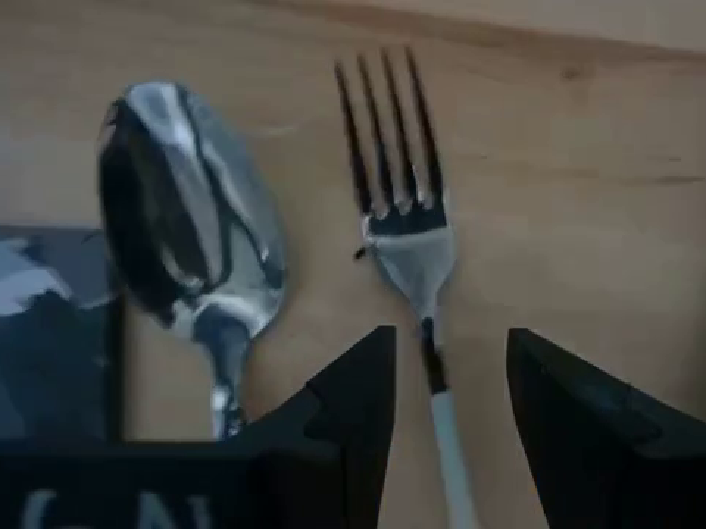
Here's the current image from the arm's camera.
The hand-frame displacement from the fingertips to the spoon is 59mm left, 28mm up and 4mm forward.
Measured along the approach axis, the fingertips are short of the fork by 13mm.
To face the fork head-on, the hand should translate 12mm left and 25mm up.
